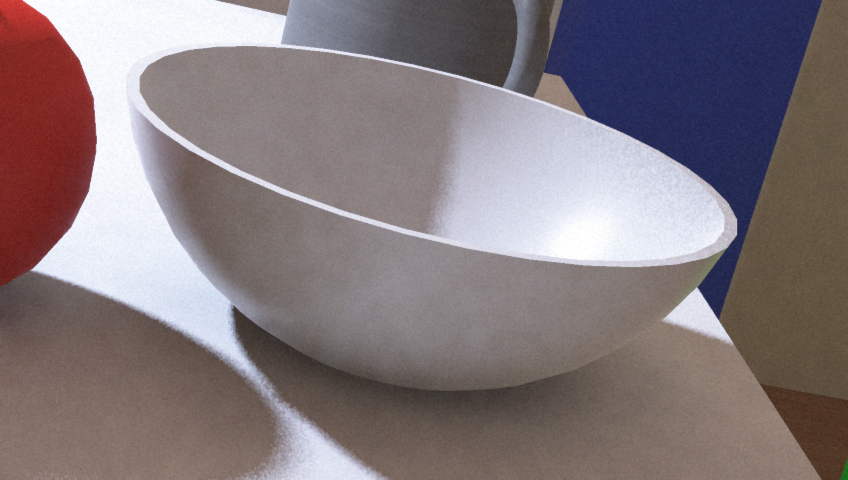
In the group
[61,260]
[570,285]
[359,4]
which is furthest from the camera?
[359,4]

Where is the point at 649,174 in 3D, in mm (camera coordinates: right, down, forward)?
(57, -17, 425)

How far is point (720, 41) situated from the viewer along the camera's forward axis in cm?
186.1

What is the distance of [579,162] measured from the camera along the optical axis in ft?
1.444

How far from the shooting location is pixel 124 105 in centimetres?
52.2

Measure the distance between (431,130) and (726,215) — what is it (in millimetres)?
96

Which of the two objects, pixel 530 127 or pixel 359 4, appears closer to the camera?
pixel 530 127

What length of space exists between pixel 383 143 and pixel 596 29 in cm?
142.5

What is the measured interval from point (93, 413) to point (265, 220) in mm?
50

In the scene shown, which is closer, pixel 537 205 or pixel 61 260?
pixel 61 260

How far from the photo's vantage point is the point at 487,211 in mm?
444

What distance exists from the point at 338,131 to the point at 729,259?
1.555 metres

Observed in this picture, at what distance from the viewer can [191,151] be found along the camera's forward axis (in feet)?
1.098

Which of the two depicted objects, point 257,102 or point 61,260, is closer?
point 61,260

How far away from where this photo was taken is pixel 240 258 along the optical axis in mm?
341

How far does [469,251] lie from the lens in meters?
0.320

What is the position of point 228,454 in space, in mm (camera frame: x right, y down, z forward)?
(-37, 41, 322)

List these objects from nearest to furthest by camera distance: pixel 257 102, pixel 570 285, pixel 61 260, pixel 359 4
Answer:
pixel 570 285
pixel 61 260
pixel 257 102
pixel 359 4

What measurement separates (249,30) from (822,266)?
2.498 m

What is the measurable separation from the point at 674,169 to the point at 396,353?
4.27 inches

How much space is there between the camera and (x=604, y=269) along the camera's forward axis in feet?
1.084

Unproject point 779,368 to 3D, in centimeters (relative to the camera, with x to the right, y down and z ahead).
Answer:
(65.2, 23.6, 308.8)

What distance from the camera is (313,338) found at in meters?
0.351
